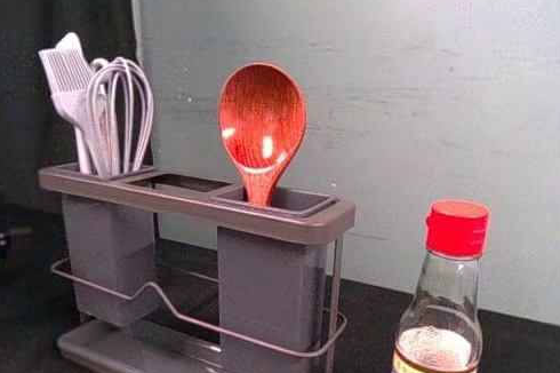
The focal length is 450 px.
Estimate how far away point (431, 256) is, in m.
0.236
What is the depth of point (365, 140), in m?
0.792
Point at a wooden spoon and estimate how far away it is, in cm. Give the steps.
Location: (261, 102)
Endpoints: (221, 134), (303, 134)
Apparent span = 303 - 221 = 82 px
Physical span ≈ 5.4 cm
Distance from the camera = focal length * physical span / apparent span = 450 * 5.4 / 82 = 29.6 cm
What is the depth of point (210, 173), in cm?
95.7
